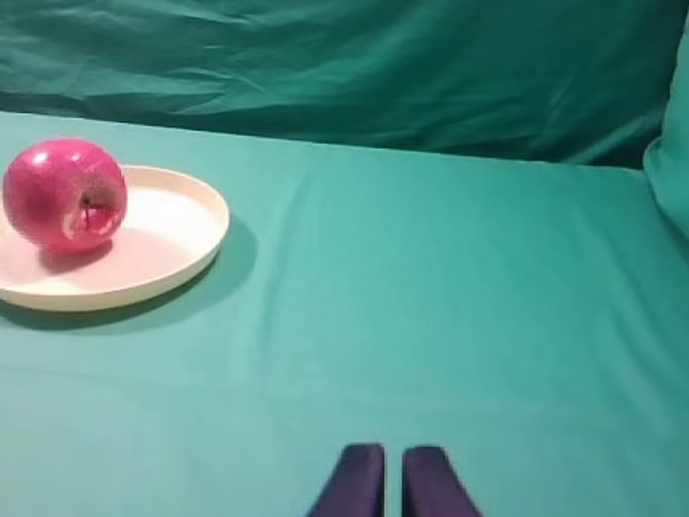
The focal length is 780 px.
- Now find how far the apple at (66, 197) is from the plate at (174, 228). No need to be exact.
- 0.10 m
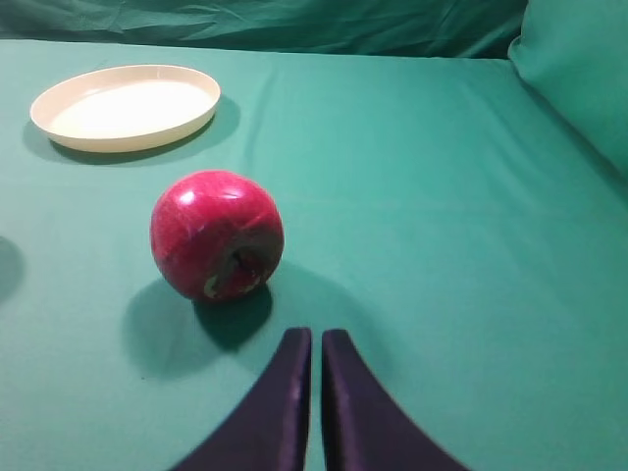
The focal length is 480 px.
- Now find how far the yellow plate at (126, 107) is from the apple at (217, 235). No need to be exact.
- 0.34 m
